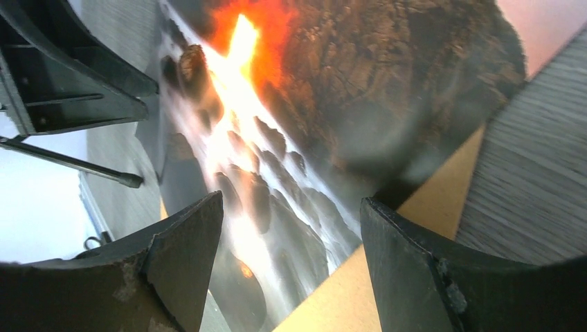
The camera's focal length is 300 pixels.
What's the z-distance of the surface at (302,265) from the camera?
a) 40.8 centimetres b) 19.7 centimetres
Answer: b) 19.7 centimetres
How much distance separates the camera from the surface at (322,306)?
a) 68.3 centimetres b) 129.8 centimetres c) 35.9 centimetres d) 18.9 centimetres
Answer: d) 18.9 centimetres
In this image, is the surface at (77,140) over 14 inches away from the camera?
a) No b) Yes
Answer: b) Yes
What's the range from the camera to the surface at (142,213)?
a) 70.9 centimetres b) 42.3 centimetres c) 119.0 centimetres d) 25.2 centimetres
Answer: b) 42.3 centimetres
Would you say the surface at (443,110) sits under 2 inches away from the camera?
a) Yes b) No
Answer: b) No
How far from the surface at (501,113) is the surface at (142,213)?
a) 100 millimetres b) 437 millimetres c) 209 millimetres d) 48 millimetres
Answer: b) 437 millimetres
